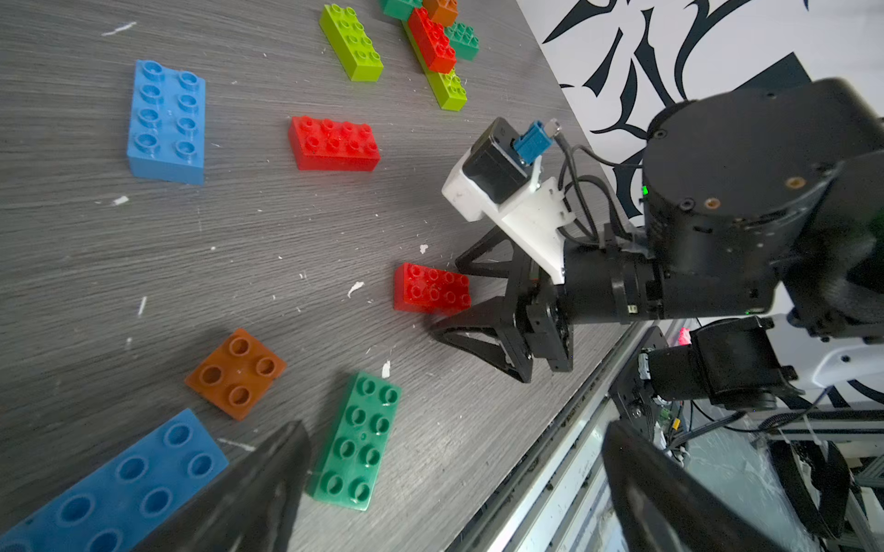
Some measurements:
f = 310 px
[INFO] the blue brick located at column 167, row 121 lateral side relative to the gripper: left
[INFO] the green brick located at column 345, row 472 lateral side relative to the gripper: left
[INFO] the orange square brick located at column 235, row 376 lateral side relative to the gripper: left
[INFO] fingertip advance needed to reach the blue brick located at column 167, row 121 (millimetres): 131
[INFO] hand-cam up/down offset from the tool axis to the blue brick located at column 167, row 121 (millimetres; positive means up): 77
[INFO] wrist frame vert delta from the gripper's centerline to the green brick located at column 345, row 472 (millimetres; use signs: + is up): -82
